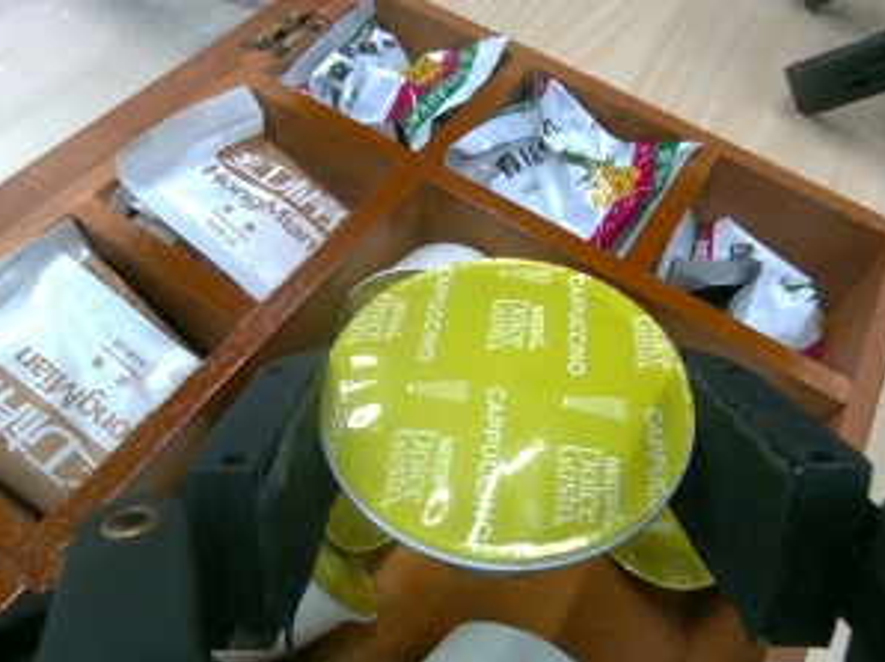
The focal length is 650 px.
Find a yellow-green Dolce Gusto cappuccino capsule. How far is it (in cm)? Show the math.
Position in the image: (509, 420)
Edges: (322, 414), (693, 414)
Span in pixels = 693 - 322 = 371 px
Physical span: about 5.1 cm
Distance from the camera = focal length * physical span / span in pixels = 650 * 5.1 / 371 = 8.9 cm
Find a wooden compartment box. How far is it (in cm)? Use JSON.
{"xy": [657, 642], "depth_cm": 16.4}
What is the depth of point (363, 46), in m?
0.211
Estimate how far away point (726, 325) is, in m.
0.158
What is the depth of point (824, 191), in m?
0.185
